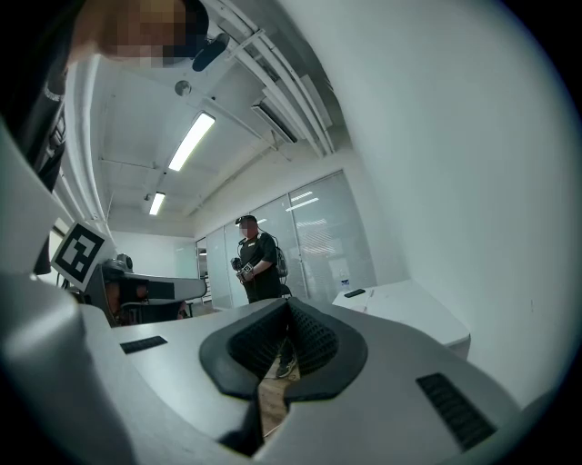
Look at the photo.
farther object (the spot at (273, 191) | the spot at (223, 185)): spot at (223, 185)
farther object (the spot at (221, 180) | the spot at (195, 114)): spot at (221, 180)
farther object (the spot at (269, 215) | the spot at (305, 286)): spot at (269, 215)
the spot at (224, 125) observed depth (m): 1.9
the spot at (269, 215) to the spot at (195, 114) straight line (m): 2.3
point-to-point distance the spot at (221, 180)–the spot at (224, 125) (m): 1.5
